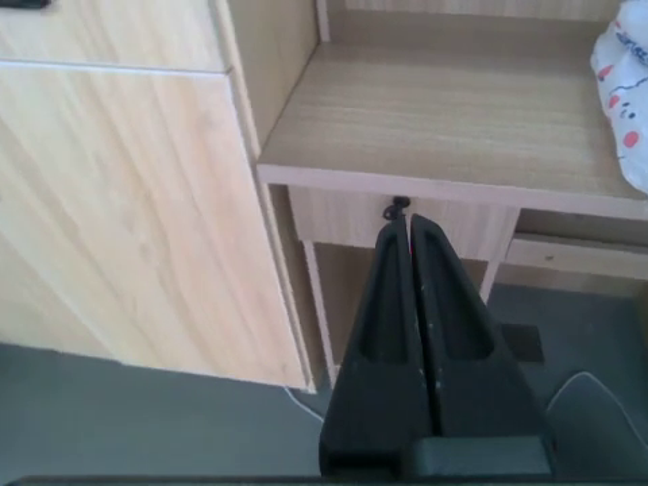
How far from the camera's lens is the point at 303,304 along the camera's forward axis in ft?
2.570

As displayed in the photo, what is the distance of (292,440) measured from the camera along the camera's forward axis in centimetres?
95.4

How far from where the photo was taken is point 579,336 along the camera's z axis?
1.072 m

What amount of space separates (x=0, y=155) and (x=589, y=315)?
123.4 centimetres

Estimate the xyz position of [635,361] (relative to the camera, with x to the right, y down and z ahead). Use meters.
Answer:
(0.753, 0.286, 1.022)

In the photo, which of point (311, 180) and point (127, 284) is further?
point (127, 284)

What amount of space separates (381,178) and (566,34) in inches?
18.52

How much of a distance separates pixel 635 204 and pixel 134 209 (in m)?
0.609

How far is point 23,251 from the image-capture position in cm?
76.9

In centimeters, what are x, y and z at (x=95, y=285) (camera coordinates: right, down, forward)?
(-38.6, 7.4, 80.6)

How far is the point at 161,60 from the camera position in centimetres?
45.8

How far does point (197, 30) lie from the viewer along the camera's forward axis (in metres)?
0.426

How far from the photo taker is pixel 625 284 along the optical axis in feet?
3.608

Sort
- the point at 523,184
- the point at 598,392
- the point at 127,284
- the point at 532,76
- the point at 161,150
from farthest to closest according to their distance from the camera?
the point at 598,392 → the point at 127,284 → the point at 532,76 → the point at 161,150 → the point at 523,184

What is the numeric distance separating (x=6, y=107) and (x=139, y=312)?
0.411m

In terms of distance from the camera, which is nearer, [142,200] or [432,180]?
[432,180]

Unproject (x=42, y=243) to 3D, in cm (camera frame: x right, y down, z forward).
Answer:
(-43.0, 0.2, 74.0)

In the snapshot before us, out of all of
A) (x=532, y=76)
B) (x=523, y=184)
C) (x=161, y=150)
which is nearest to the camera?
(x=523, y=184)

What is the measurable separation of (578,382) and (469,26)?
0.819 m

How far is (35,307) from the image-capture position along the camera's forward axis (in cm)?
91.4

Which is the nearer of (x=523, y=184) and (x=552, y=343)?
(x=523, y=184)

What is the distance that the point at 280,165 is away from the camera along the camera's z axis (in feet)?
1.716

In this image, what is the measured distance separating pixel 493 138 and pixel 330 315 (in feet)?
1.439
